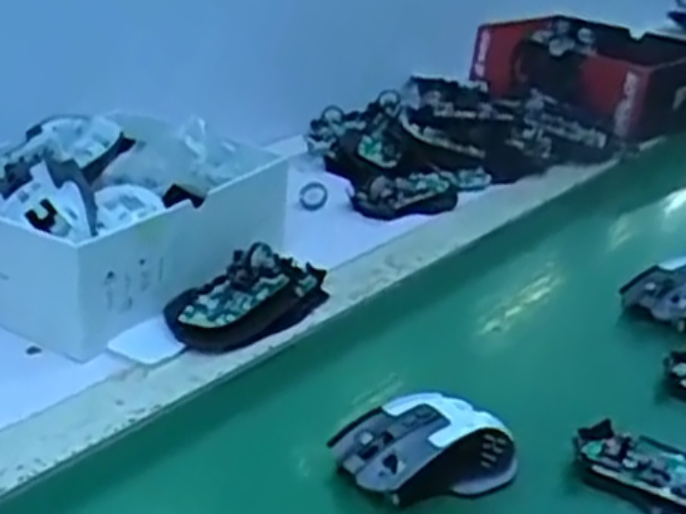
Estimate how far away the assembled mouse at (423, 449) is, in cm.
58.2
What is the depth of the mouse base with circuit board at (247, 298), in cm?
75.5
